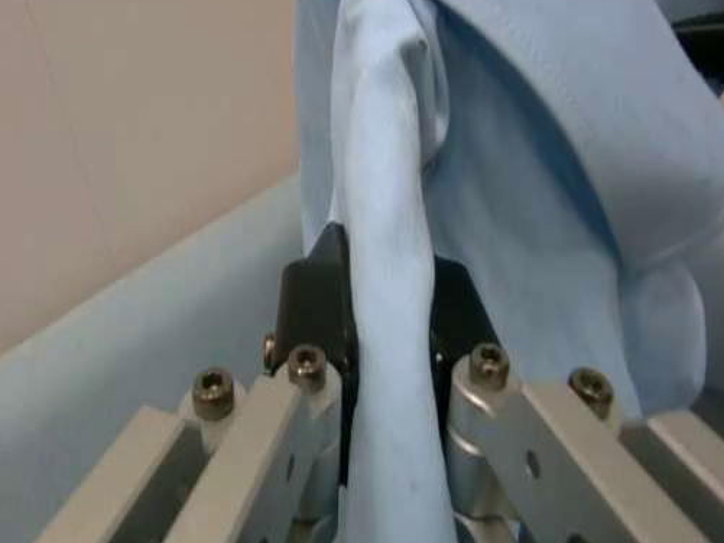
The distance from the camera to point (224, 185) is 63.0 cm.
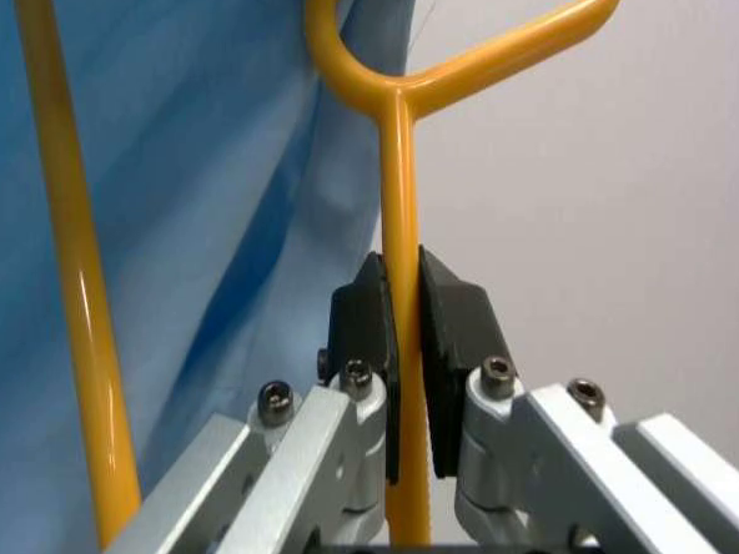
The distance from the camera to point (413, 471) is 12.0 cm.
